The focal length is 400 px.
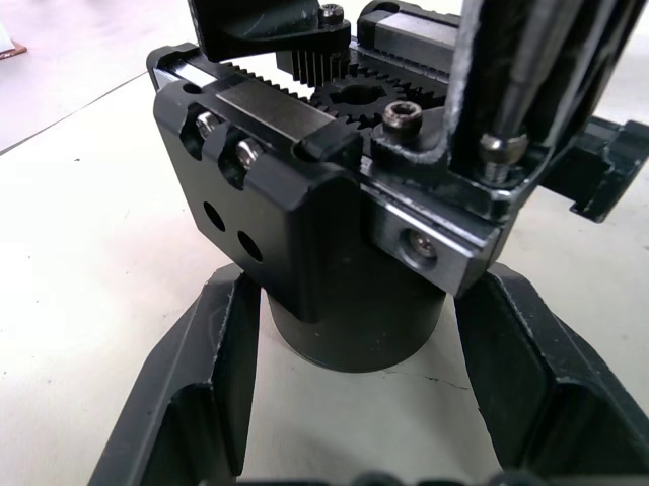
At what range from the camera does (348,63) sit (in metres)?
0.077

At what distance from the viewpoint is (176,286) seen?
0.386ft

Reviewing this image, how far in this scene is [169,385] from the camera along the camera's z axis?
0.057 metres

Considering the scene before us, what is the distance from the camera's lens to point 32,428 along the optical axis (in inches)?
3.62

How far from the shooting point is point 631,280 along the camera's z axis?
112 millimetres

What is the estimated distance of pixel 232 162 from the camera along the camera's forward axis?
62mm

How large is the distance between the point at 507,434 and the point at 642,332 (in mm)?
61

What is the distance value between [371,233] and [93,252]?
0.354ft

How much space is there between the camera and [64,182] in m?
0.161

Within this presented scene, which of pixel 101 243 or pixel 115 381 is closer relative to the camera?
pixel 115 381

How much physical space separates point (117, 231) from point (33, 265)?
0.028 metres

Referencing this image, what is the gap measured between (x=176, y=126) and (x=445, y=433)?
8.4 cm

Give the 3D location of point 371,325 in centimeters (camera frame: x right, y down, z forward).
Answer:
(1.0, 1.7, 8.3)

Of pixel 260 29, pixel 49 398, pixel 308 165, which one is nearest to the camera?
pixel 308 165

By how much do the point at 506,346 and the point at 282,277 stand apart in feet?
0.130

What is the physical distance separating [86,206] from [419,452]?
0.141 metres

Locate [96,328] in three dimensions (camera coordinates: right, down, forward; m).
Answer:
(-0.064, 0.024, 0.110)

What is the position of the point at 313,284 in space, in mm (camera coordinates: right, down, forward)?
(-2, 7, 65)

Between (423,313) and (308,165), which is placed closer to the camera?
(308,165)

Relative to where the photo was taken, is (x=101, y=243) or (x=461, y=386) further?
(x=101, y=243)

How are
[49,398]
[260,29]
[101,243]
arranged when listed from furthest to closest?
[101,243]
[49,398]
[260,29]

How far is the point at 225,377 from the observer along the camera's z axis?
6.1cm

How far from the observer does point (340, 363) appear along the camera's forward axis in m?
0.095
